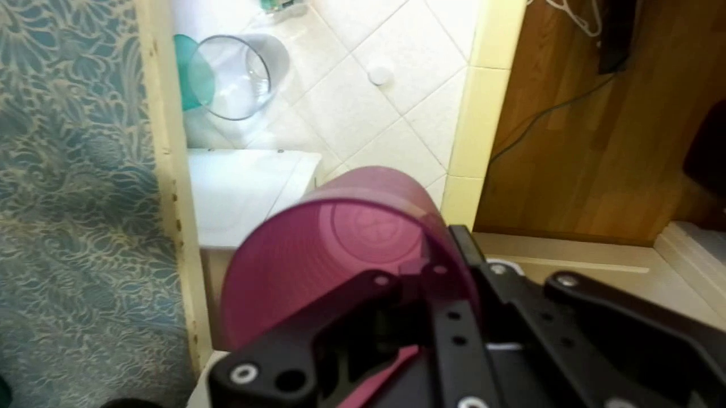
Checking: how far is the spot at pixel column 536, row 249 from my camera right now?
About 1.61 m
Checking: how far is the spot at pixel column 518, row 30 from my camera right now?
About 0.51 m
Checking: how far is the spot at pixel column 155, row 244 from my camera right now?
About 0.26 m
